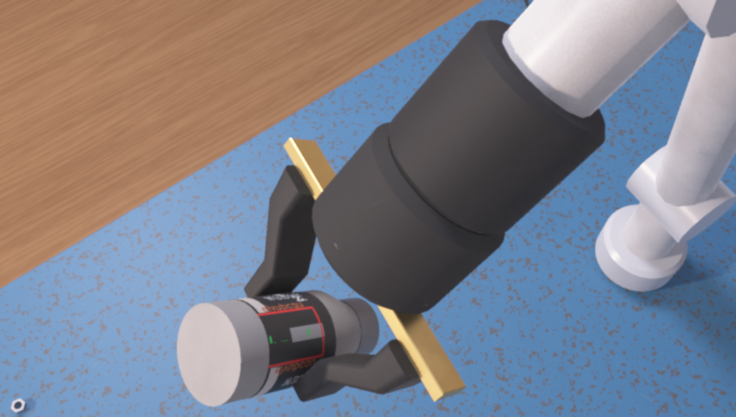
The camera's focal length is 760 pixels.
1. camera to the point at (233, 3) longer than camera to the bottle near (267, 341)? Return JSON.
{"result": true}
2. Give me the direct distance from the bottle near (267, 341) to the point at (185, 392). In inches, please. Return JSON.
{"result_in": 12.9}
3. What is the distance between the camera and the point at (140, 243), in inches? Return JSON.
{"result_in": 26.6}
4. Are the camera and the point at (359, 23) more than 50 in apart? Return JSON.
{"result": true}
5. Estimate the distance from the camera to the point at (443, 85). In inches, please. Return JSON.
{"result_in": 10.2}
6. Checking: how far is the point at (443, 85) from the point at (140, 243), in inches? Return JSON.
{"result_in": 18.8}
